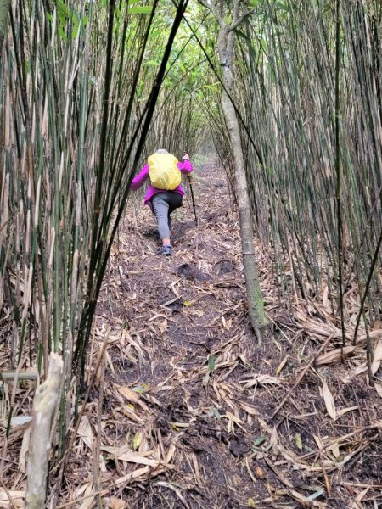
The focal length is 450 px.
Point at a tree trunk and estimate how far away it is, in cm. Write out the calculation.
Pixel: (245, 220)
Edges: (223, 92), (259, 343)
Span in the image = √((259 - 223)² + (343 - 92)²) = 254 px
Real span ≈ 216.4 cm
Distance = focal length × real span / span in the image = 450 × 216.4 / 254 = 383.4 cm
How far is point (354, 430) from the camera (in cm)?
323.6
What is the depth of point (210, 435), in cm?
326.0
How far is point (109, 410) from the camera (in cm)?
327.8
